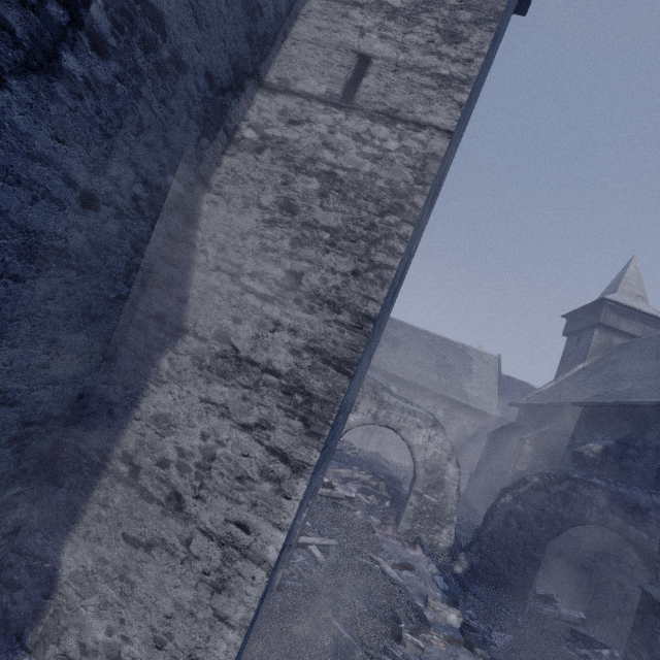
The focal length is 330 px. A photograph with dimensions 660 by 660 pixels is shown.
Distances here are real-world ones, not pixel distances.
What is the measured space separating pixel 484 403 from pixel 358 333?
29279 millimetres

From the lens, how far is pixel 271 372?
3.40 meters

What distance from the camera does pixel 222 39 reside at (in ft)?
11.3

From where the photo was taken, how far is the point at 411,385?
96.9 feet

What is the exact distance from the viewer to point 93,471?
133 inches

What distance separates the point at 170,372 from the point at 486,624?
828cm

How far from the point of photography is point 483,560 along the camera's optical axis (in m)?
8.99

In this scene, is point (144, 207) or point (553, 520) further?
point (553, 520)

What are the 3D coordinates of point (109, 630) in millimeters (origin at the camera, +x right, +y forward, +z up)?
(-2020, 3027, -2758)

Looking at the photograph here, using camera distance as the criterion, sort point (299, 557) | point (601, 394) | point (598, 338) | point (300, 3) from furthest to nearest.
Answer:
point (598, 338)
point (601, 394)
point (299, 557)
point (300, 3)

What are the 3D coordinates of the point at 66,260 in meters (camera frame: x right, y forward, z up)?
(-2.22, 2.78, 0.59)

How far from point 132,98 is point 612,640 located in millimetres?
14875

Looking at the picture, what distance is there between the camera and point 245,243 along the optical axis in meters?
3.77

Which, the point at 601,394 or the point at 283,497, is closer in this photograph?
the point at 283,497

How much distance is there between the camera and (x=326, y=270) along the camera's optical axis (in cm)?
359

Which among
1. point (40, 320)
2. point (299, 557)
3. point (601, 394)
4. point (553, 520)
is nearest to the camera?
point (40, 320)

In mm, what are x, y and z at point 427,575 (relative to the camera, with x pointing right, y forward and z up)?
(2506, 8484, -6324)

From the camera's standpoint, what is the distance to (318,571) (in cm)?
582

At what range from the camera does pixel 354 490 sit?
44.0ft

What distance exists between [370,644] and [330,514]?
3.96 m

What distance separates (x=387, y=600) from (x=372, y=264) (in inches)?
244

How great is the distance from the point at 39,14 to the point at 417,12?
423 cm

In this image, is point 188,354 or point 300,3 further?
point 300,3
